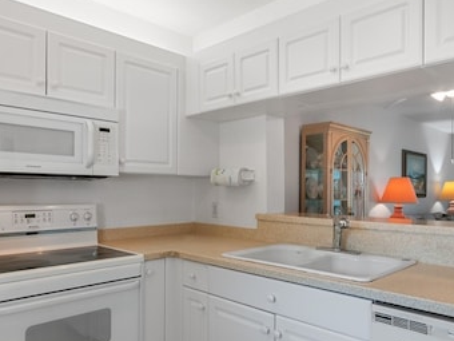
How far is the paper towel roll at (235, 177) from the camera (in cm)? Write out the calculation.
Opposite edges: (209, 177), (255, 176)
True size ≈ 33.0 cm
Apparent size = √((255 − 209)² + (177 − 176)²) = 46 px
Focal length ≈ 370 px
Depth = focal length × true size / apparent size = 370 × 33.0 / 46 = 265.4 cm
